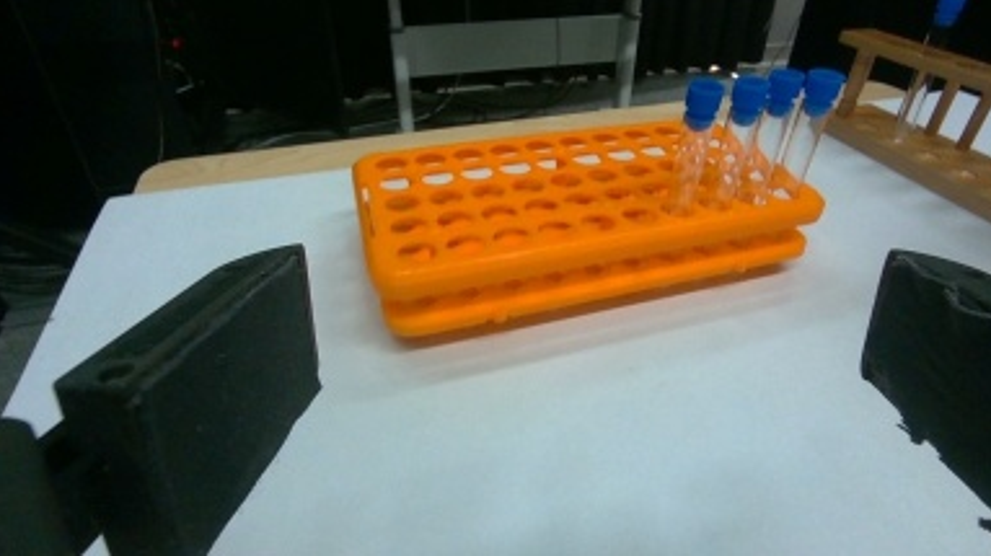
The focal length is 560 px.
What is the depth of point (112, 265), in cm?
31.8
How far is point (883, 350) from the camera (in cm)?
8.2
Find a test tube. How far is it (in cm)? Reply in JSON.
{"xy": [824, 78], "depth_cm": 26.8}
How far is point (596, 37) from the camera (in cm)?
185.4
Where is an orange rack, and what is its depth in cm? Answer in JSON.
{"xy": [518, 226], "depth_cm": 27.6}
